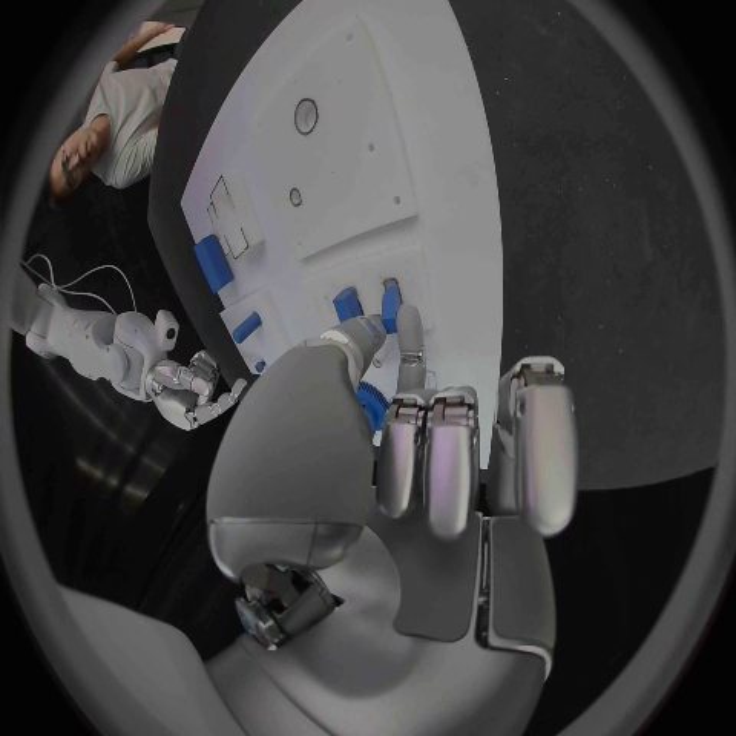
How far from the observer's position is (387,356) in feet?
0.611

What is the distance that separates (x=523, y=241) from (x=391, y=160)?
0.089 meters

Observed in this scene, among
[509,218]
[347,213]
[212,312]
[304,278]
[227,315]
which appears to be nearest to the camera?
[509,218]

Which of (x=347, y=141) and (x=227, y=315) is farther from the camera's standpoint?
(x=227, y=315)

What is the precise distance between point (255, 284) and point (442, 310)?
8.37 inches

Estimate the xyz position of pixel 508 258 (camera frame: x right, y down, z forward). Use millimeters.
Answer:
(87, -55, 105)

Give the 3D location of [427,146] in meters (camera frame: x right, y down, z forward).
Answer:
(0.032, -0.101, 0.089)

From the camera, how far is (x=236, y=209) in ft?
0.485

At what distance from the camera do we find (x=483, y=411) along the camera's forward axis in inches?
6.80

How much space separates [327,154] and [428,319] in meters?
0.116

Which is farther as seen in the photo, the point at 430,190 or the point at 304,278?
the point at 304,278

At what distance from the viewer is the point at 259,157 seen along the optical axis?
0.407 feet

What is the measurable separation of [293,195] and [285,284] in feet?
0.263

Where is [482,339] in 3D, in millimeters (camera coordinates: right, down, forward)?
(83, -16, 139)

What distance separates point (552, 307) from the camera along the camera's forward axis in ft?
0.343

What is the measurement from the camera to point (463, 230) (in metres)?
0.107

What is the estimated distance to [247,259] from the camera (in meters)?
0.203

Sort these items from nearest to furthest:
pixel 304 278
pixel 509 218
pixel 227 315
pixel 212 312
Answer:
pixel 509 218 → pixel 304 278 → pixel 227 315 → pixel 212 312

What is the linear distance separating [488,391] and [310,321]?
0.180m

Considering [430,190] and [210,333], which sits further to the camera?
[210,333]

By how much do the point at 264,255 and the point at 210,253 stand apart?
9.1cm

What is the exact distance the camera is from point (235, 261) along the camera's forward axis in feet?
0.698

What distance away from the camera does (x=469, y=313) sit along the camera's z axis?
13.3cm
